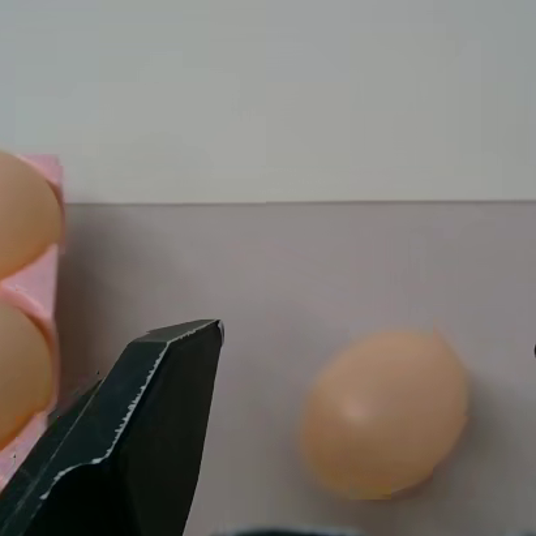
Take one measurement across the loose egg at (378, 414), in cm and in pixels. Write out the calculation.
True span ~ 3.8 cm
Edges: (304, 414), (466, 414)
Apparent span = 466 - 304 = 162 px
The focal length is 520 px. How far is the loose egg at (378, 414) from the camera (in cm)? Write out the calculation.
Depth = focal length * true span / apparent span = 520 * 3.8 / 162 = 12.2 cm
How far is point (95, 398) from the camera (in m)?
0.063
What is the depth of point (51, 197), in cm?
13.8
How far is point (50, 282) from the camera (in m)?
0.127
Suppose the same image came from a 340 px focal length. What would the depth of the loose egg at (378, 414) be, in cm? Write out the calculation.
Depth = focal length * true span / apparent span = 340 * 3.8 / 162 = 8.0 cm
